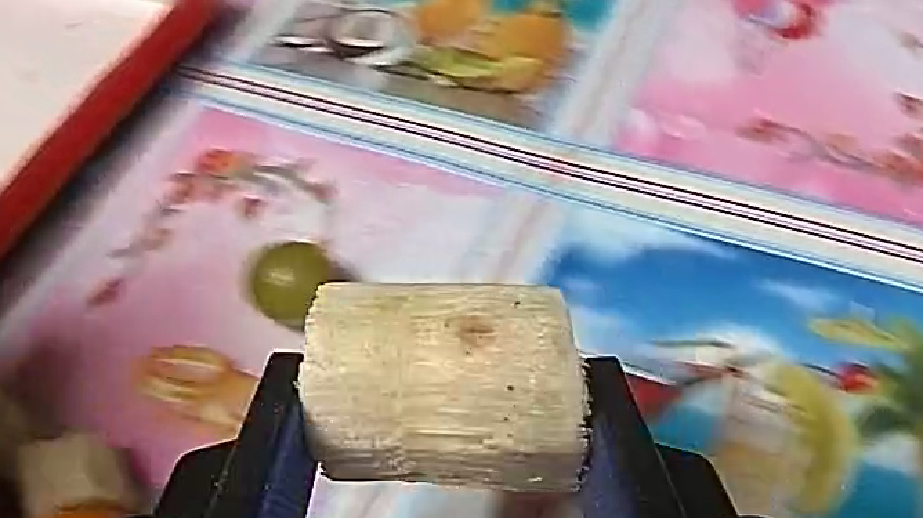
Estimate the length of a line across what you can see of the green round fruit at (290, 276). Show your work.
Physical span ≈ 2.5 cm
Opposite edges: (259, 313), (318, 244)
Span in pixels = √((318 − 259)² + (313 − 244)²) = 91 px
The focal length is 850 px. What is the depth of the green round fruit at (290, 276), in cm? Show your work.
Distance from the camera = focal length × physical span ÷ span in pixels = 850 × 2.5 ÷ 91 = 23.4 cm
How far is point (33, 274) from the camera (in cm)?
26.6
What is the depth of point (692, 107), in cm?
26.3
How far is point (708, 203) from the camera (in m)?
0.24
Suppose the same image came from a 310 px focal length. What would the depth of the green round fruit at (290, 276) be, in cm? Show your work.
Distance from the camera = focal length × physical span ÷ span in pixels = 310 × 2.5 ÷ 91 = 8.5 cm
